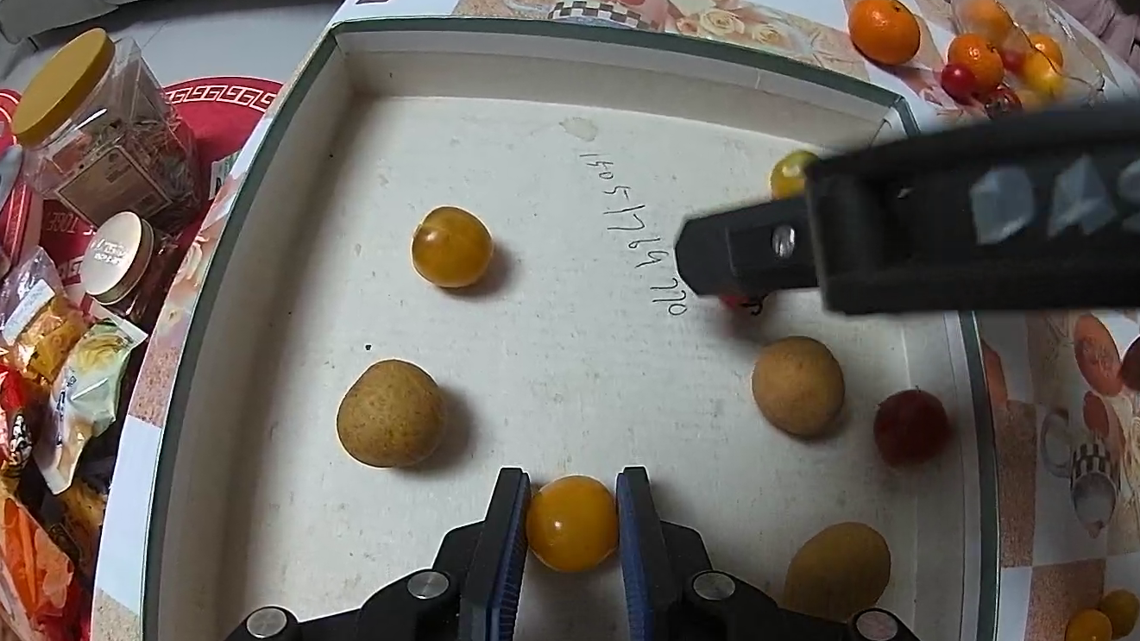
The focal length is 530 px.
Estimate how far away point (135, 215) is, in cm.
29.1
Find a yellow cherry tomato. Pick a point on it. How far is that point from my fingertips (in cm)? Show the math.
Where the fingertips would meet: at (573, 485), depth ≈ 13.1 cm
Yellow cherry tomato: at (572, 524), depth ≈ 10.8 cm
Forward = object depth - fingertip depth = 10.8 - 13.1 = -2.3 cm
Right of the fingertips ≈ 0.0 cm
Down from the fingertips ≈ 0.3 cm
Total distance = √(forward² + right² + down²) = √((-2.3)² + 0.0² + 0.3²) = 2.3 cm
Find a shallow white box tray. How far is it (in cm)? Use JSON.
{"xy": [570, 43], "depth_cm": 15.6}
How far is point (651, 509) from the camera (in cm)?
10.3
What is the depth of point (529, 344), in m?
0.143
